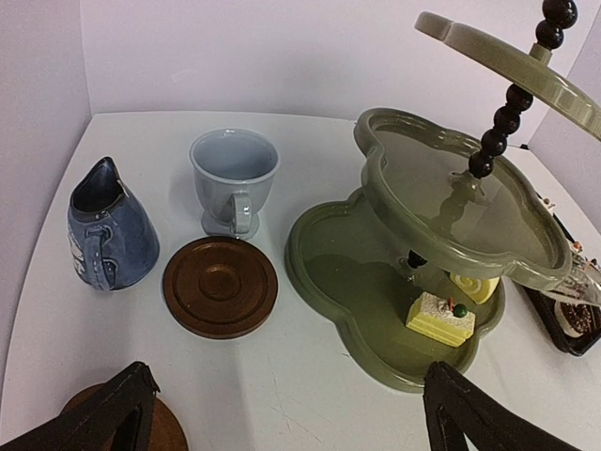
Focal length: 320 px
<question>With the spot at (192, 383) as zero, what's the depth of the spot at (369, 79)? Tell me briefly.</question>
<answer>By about 32.2cm.</answer>
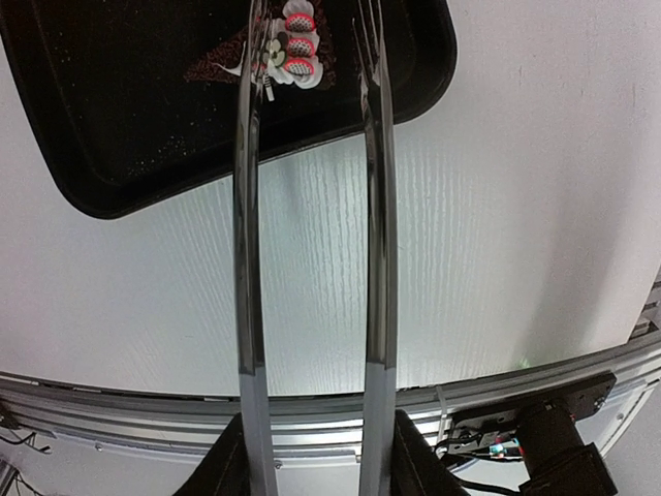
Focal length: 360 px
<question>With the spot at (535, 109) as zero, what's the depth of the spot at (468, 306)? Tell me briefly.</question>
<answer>By about 7.0cm.</answer>
